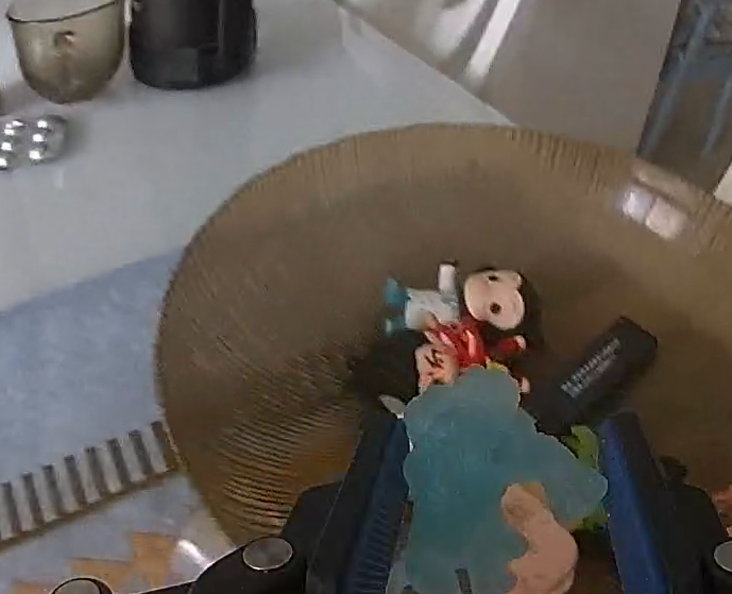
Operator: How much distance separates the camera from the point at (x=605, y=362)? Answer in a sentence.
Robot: The depth at the point at (x=605, y=362) is 27.4 cm.
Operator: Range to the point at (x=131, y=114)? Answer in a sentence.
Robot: Looking through the camera, the point at (x=131, y=114) is about 46.8 cm away.
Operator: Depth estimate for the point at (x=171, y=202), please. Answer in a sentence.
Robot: In camera coordinates, the point at (x=171, y=202) has a depth of 38.5 cm.
